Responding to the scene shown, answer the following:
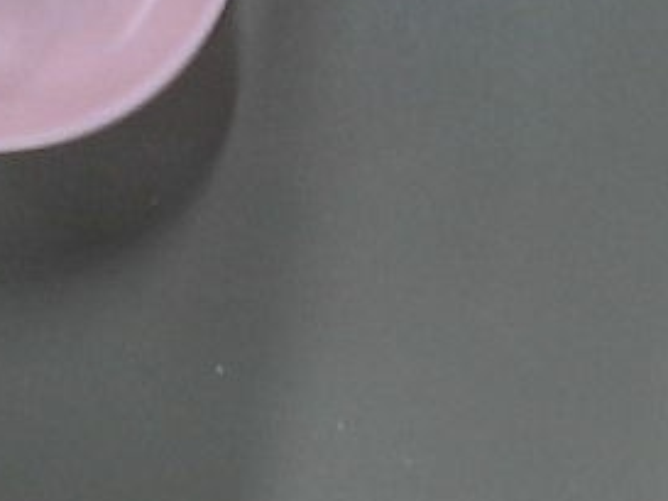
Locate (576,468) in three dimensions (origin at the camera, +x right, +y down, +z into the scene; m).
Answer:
(0.072, 0.065, 0.332)

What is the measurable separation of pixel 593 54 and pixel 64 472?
0.20 m

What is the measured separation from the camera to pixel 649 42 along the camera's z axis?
1.123 ft

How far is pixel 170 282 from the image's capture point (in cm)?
33.9

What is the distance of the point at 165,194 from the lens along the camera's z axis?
0.34 meters

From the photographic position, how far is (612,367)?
334mm

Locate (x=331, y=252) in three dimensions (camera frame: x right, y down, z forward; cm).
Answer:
(-0.1, 0.1, 33.9)

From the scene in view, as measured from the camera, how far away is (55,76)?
341 mm

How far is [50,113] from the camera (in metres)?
0.32

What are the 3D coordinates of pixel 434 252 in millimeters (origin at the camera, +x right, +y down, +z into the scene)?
(30, 1, 338)

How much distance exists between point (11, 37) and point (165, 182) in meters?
0.06

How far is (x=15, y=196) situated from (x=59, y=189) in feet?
0.04

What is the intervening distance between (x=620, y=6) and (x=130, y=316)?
0.17m

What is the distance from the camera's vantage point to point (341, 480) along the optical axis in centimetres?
33.2

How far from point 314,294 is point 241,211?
1.31 inches

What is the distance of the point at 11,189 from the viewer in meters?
0.34

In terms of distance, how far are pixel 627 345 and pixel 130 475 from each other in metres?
0.15

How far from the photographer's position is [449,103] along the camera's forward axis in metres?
0.34
